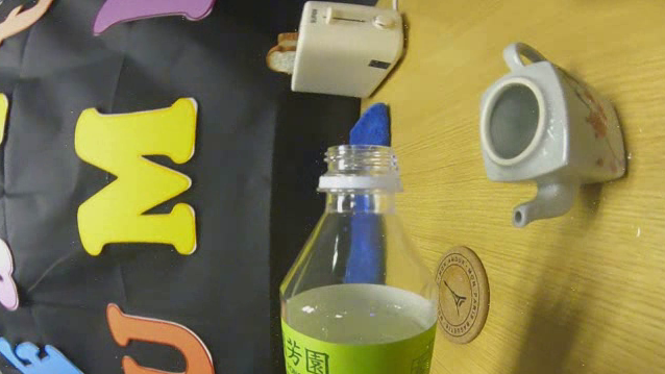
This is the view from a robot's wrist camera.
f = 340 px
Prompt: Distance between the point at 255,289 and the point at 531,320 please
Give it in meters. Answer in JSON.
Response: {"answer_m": 0.535}

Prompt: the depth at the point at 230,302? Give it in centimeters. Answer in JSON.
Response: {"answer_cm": 60.9}

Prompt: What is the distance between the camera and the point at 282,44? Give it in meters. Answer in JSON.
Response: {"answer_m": 0.482}

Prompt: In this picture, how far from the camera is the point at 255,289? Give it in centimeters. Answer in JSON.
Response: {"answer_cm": 61.0}

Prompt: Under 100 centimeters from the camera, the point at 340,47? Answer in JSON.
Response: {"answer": true}

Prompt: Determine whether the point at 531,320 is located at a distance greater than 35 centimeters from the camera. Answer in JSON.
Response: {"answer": false}

